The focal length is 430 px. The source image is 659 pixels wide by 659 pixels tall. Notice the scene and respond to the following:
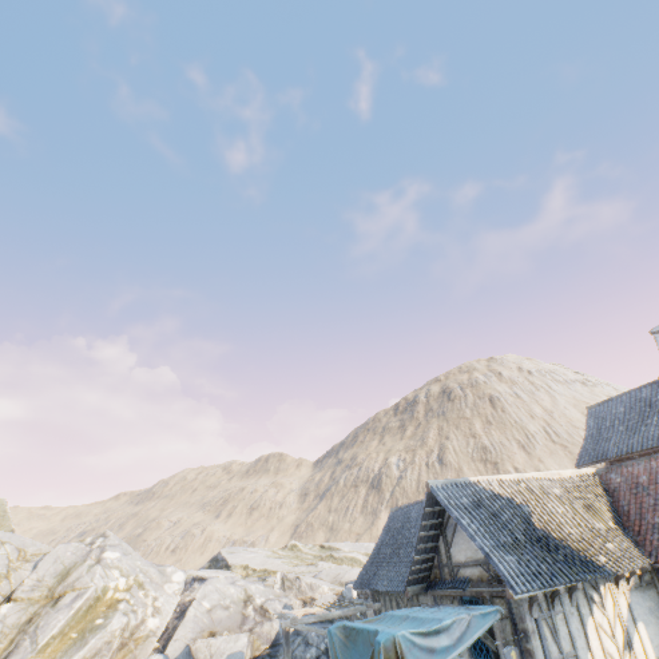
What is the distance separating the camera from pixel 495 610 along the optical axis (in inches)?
377

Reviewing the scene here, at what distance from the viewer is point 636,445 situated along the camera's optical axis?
16.7m

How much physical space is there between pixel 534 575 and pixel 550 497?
4059 mm

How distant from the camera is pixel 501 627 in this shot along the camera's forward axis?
32.7 ft

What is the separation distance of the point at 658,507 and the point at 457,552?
6.38m

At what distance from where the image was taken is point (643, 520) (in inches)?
478

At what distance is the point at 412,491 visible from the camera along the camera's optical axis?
7396cm

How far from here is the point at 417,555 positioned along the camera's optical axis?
1279 centimetres

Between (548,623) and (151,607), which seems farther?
(151,607)

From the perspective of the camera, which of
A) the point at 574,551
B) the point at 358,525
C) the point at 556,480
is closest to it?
the point at 574,551

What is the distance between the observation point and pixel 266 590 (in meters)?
22.9

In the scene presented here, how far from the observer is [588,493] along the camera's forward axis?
13725 millimetres

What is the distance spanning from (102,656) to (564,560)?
1748 centimetres

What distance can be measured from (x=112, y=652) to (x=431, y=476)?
217 feet

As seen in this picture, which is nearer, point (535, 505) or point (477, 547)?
point (477, 547)

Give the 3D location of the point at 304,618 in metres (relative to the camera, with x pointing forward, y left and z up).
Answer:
(14.31, 0.83, -10.21)

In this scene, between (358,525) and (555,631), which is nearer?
(555,631)

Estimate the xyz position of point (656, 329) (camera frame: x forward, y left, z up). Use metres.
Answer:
(18.87, -15.32, -0.12)

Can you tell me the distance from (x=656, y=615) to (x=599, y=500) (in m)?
3.53

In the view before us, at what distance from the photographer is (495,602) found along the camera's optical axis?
33.7 ft

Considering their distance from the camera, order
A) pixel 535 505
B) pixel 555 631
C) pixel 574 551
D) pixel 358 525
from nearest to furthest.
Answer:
pixel 555 631 → pixel 574 551 → pixel 535 505 → pixel 358 525

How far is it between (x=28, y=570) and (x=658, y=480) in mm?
27767

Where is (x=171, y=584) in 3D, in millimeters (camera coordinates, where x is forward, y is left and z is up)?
(20583, 7604, -12633)
